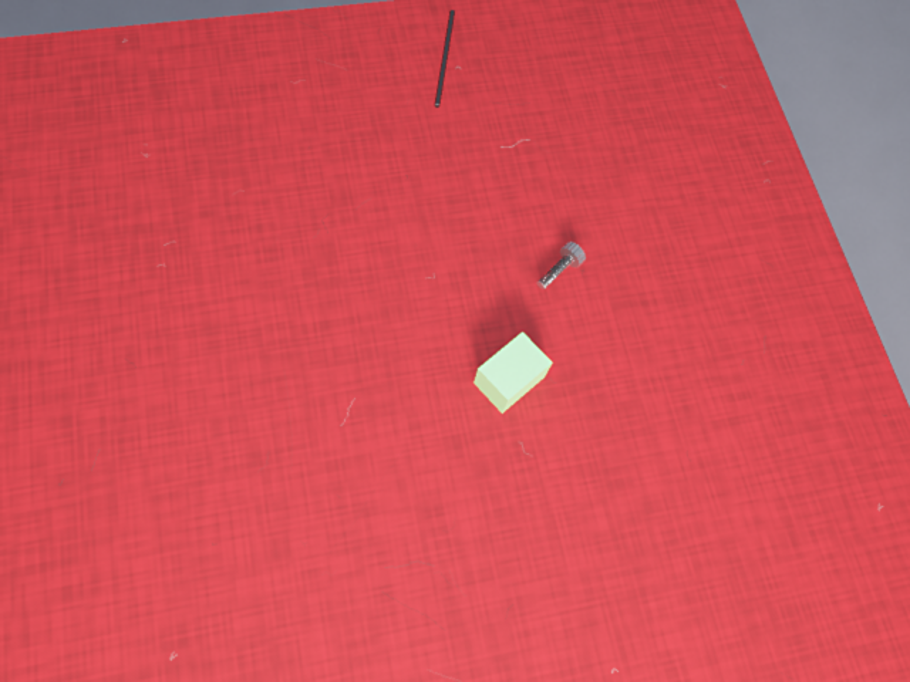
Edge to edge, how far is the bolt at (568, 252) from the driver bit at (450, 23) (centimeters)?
approx. 12cm
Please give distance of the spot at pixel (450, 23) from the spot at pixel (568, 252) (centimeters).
approx. 18cm
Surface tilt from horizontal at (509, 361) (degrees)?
approx. 0 degrees
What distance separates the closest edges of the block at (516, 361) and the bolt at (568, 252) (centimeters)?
approx. 4cm
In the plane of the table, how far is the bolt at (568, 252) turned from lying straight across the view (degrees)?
approx. 46 degrees
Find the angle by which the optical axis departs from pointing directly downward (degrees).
approx. 23 degrees
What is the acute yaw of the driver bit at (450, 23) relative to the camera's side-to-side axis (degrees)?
approx. 83 degrees
